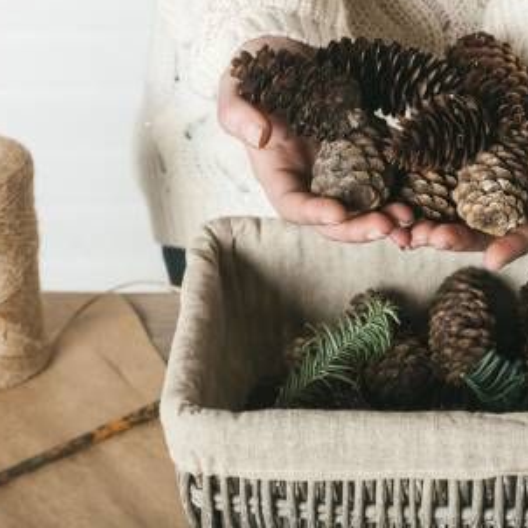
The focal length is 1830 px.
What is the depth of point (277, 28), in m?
1.123
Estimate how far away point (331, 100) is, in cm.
101.7
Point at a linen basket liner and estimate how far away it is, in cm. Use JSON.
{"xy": [378, 443], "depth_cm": 90.8}
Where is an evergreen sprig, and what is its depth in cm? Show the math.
Location: (340, 352)
Edge pixels: (278, 406), (394, 305)
Size in the image = sqrt((394 - 278)^2 + (406 - 305)^2) = 154 px
Physical size ≈ 8.6 cm
Distance = focal length * physical size / size in the image = 1830 * 8.6 / 154 = 102.2 cm
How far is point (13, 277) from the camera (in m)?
1.158
